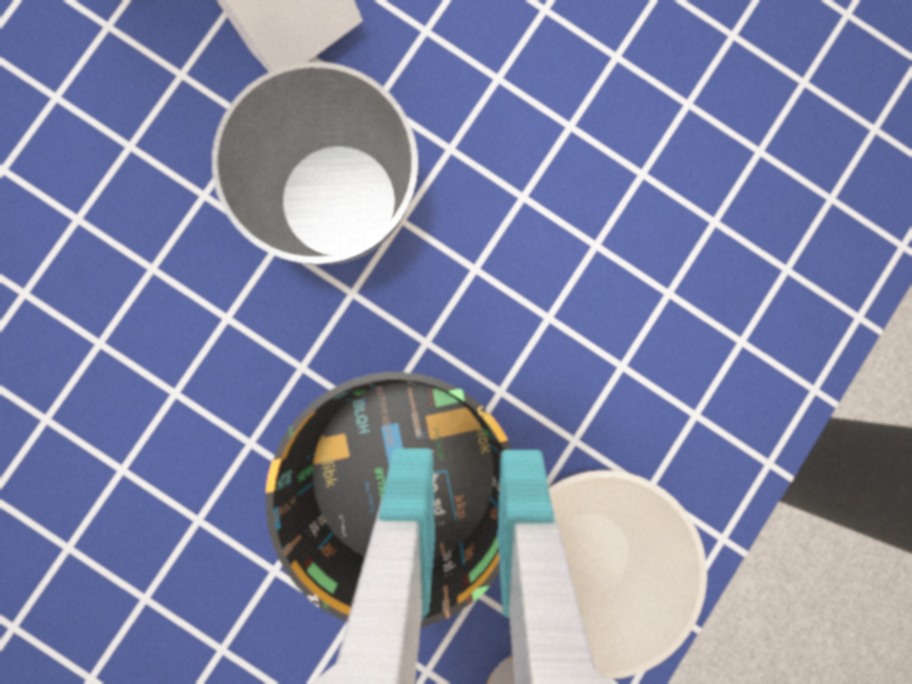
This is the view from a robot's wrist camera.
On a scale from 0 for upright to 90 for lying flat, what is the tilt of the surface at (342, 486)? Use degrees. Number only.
90

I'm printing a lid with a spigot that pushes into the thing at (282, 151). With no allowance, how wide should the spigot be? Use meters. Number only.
0.086

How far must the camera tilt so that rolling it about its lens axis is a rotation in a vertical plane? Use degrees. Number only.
87

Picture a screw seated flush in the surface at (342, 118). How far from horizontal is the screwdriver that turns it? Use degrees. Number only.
15

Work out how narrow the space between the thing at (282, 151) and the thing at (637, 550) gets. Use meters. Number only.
0.143

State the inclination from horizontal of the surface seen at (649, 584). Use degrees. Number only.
46

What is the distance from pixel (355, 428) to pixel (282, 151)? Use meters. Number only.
0.151

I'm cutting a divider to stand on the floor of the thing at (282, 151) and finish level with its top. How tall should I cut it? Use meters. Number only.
0.057

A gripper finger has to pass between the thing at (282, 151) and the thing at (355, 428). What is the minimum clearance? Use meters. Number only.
0.052

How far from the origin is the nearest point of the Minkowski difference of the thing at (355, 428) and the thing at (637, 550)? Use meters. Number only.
0.006

